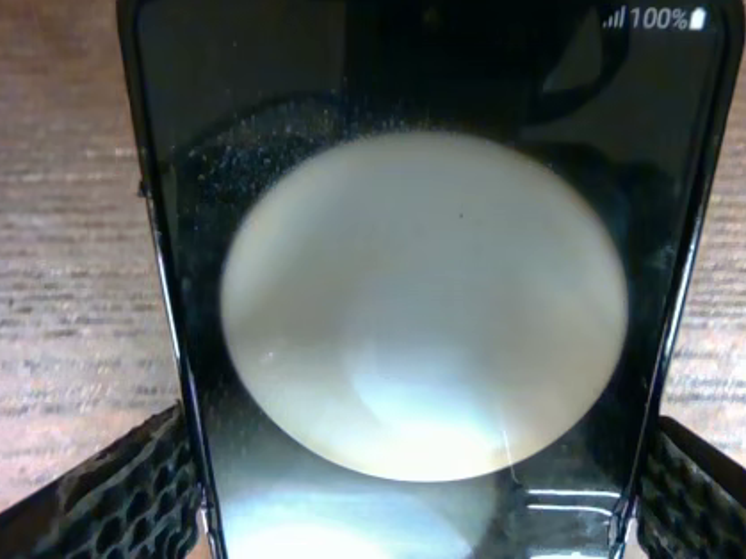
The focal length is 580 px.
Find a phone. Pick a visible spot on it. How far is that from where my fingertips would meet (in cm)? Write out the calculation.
Where the fingertips would meet: at (423, 444), depth ≈ 9.5 cm
Phone: at (431, 114), depth ≈ 6.9 cm
Ahead = object depth - fingertip depth = 6.9 - 9.5 = -2.6 cm
Right of the fingertips ≈ 0.1 cm
Down from the fingertips ≈ -4.9 cm
Total distance = sqrt(ahead^2 + right^2 + down^2) = sqrt((-2.6)^2 + 0.1^2 + (-4.9)^2) = 5.5 cm
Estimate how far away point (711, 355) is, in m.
0.091
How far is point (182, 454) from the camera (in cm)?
8.4
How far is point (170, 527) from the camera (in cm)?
8.2
